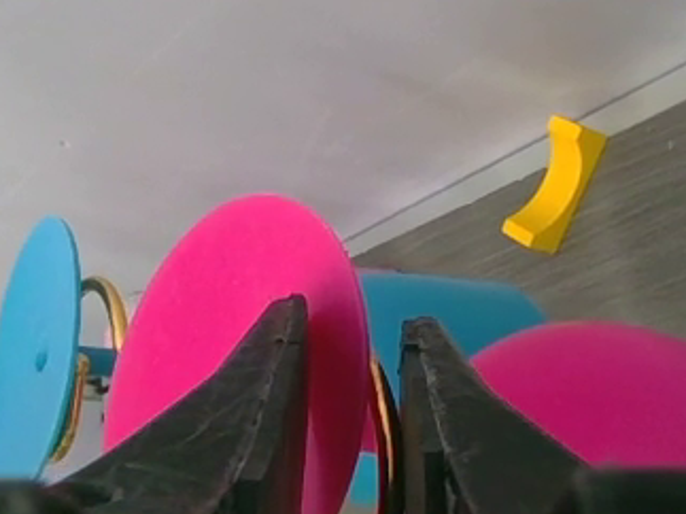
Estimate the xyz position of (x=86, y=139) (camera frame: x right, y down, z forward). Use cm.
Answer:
(-14.8, -6.9, 53.4)

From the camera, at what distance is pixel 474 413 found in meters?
0.099

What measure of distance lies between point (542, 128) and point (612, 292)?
11.5 cm

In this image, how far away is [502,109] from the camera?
0.539m

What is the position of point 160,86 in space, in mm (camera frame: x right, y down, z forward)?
(-96, -91, 487)

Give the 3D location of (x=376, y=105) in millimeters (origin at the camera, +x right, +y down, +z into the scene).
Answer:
(20, -87, 525)

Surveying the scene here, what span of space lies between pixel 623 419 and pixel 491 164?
0.404 metres

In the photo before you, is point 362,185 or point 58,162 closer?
point 58,162

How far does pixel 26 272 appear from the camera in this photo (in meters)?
0.266

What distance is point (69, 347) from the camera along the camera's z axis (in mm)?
234

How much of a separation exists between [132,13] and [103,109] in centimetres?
9.3

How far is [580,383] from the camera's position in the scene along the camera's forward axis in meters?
0.204

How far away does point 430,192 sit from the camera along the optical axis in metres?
0.636

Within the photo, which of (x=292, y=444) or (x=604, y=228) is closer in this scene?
(x=292, y=444)

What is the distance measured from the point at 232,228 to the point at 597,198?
39.1 centimetres

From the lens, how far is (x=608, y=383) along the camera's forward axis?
205 mm

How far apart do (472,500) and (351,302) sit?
0.071 metres

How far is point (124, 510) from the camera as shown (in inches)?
2.80

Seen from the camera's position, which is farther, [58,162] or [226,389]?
[58,162]

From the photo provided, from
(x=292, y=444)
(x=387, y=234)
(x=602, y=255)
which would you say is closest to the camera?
(x=292, y=444)

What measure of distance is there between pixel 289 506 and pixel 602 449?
0.099 metres

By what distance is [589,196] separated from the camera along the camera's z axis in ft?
1.733

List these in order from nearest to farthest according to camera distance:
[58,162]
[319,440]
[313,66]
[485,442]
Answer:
1. [485,442]
2. [319,440]
3. [313,66]
4. [58,162]
